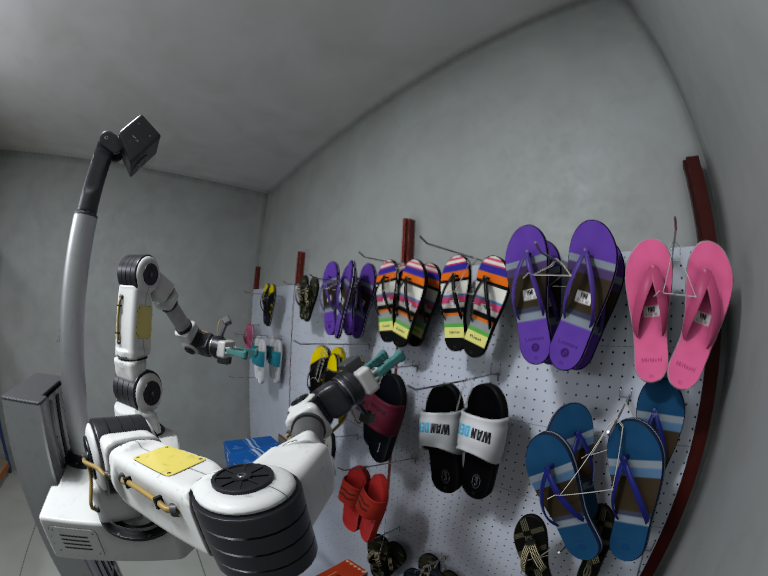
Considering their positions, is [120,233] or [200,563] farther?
[120,233]

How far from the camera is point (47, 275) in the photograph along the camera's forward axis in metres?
1.340

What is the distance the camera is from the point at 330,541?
4.105 feet

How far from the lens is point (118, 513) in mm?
230

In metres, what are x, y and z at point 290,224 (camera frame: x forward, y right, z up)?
(2.045, -0.643, 0.437)

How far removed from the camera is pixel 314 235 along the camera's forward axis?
172.2 centimetres

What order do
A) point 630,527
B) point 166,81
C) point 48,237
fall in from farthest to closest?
1. point 48,237
2. point 166,81
3. point 630,527

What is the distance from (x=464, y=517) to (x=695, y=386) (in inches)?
27.96

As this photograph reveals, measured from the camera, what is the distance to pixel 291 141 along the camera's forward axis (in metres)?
1.724

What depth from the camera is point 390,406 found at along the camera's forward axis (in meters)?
0.749

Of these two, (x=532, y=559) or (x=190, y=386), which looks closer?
(x=532, y=559)

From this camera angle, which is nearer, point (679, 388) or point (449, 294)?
point (679, 388)

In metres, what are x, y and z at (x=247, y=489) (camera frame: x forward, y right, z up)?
(0.169, -0.094, -0.139)

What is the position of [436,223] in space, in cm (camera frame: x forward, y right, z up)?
(101.8, 17.6, 21.6)

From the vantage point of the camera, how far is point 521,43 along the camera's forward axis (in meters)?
0.761

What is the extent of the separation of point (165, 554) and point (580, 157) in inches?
46.03

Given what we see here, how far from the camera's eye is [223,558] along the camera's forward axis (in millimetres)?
141

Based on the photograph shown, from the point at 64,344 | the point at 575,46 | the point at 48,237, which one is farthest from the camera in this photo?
the point at 48,237

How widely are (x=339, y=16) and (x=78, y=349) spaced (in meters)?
1.228

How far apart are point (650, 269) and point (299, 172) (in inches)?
83.86

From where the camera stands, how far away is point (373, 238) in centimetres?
128.2

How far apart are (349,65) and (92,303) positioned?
92.88 inches

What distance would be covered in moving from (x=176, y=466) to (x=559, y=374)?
2.343 ft
